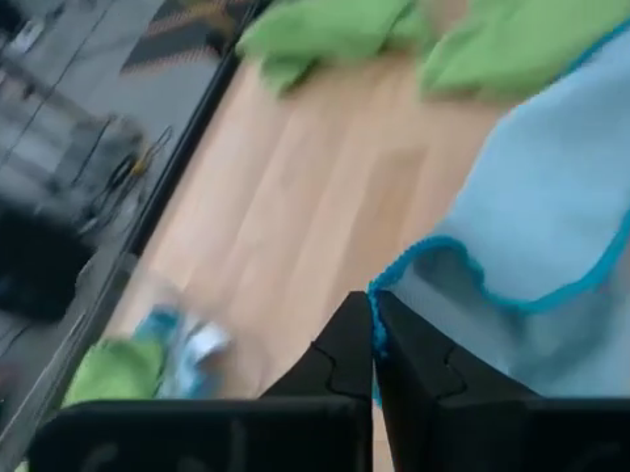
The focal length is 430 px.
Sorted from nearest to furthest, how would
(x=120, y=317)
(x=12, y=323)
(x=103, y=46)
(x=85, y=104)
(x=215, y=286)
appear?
(x=215, y=286) < (x=120, y=317) < (x=12, y=323) < (x=85, y=104) < (x=103, y=46)

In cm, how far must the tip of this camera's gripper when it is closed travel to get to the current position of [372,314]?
1.9

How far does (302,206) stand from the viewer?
16.79 inches

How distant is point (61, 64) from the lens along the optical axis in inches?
170.27

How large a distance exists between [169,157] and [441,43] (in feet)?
1.253

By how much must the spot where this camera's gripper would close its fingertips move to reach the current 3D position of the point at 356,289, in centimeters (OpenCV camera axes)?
(1.9, 2.3, 23.7)

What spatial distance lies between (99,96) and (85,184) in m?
1.166

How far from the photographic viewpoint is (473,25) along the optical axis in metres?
0.371

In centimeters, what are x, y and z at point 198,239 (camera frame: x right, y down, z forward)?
(-13.4, 0.4, 50.0)

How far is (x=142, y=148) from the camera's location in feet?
8.911

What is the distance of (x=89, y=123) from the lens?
3.037 metres

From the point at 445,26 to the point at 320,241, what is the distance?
25.9cm

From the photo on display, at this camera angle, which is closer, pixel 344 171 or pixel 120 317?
pixel 344 171

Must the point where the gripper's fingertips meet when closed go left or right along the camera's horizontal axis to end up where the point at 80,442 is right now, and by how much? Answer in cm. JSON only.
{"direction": "left", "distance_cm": 3.5}

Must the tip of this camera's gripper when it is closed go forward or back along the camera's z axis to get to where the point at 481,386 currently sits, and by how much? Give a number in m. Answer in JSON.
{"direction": "back", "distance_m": 0.050}

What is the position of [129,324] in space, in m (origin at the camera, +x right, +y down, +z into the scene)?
(-0.214, 0.102, 0.497)

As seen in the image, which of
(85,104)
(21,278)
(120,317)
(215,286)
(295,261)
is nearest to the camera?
(295,261)

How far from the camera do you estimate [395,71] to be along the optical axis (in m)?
0.443

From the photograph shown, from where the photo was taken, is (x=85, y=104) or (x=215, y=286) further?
(x=85, y=104)

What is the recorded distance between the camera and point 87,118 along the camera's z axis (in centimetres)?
305.7

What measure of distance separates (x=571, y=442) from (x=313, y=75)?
0.539 metres

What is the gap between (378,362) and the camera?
0.087m

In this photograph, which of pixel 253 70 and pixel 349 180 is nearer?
pixel 349 180

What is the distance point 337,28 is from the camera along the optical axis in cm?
46.6

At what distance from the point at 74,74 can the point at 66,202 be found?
6.864 feet

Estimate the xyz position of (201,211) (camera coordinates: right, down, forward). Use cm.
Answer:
(-13.7, -2.9, 52.2)

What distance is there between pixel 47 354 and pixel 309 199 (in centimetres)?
233.8
